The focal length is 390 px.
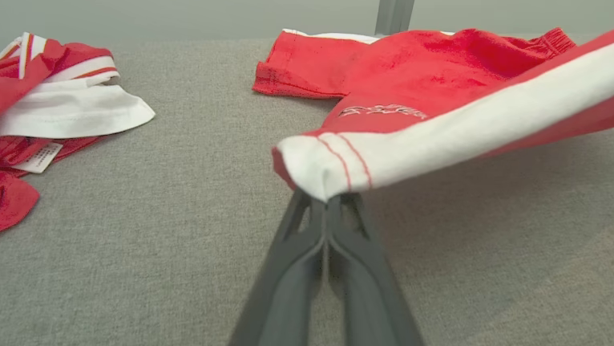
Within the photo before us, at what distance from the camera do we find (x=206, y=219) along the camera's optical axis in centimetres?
24.0

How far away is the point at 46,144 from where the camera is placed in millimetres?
269

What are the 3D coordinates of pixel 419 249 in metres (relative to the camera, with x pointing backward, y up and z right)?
(-0.233, -0.045, 0.067)

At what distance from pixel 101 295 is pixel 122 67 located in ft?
0.82

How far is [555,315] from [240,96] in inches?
10.69

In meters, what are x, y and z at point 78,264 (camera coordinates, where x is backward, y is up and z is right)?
(-0.217, -0.050, -0.126)

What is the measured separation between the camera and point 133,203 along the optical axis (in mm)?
248

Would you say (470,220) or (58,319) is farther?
(470,220)

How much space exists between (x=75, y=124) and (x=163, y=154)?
0.06 metres

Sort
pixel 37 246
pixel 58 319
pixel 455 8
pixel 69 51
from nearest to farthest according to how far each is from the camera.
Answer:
1. pixel 58 319
2. pixel 37 246
3. pixel 69 51
4. pixel 455 8

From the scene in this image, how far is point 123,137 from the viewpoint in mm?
293

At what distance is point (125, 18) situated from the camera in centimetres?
67.9

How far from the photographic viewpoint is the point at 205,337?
0.19 meters

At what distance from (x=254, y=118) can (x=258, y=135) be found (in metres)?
0.02

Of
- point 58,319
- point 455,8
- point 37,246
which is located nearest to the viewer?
point 58,319

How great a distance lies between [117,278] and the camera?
0.696ft

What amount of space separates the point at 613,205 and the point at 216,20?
0.66 m

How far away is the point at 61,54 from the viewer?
293mm

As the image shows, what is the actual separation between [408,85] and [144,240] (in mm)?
232

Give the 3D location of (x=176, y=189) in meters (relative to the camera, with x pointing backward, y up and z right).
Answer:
(-0.256, -0.011, -0.084)

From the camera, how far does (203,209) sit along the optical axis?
0.25m

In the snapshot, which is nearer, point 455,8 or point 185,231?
point 185,231

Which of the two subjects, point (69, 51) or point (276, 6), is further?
point (276, 6)
